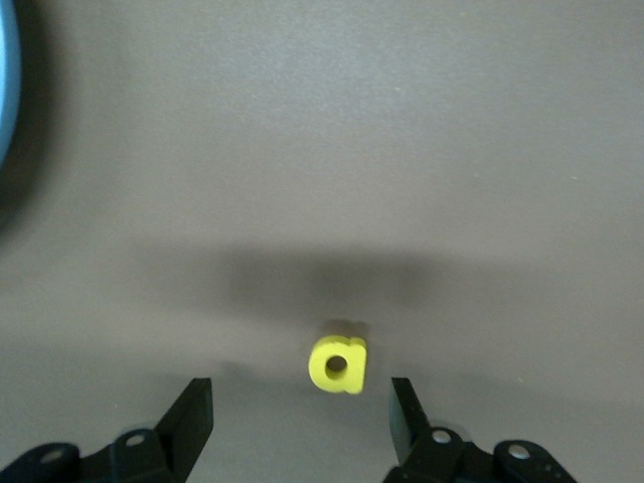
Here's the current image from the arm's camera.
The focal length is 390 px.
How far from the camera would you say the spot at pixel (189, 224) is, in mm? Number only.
171
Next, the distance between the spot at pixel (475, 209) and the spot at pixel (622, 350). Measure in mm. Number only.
96
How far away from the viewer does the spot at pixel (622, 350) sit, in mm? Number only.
176
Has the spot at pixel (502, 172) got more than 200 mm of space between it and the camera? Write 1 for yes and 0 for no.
0
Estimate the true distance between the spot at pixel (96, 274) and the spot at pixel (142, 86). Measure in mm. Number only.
86
